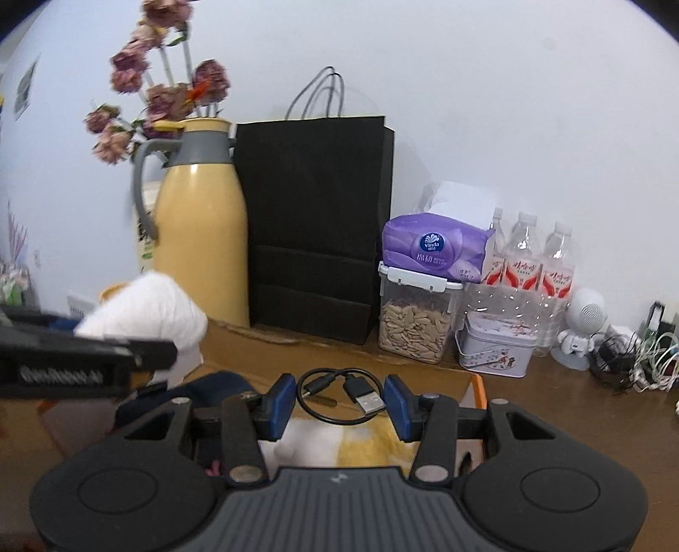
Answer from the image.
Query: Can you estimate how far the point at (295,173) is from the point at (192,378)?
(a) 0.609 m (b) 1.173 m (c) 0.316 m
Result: c
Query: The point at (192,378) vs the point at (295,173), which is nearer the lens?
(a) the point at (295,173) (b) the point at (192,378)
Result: b
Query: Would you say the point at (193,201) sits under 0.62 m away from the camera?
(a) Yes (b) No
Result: a
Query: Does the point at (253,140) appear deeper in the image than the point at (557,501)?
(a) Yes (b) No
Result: a
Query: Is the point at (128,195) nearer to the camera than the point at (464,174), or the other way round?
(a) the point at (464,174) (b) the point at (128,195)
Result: a
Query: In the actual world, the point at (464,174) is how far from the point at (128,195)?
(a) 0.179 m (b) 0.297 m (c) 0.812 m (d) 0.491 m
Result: c
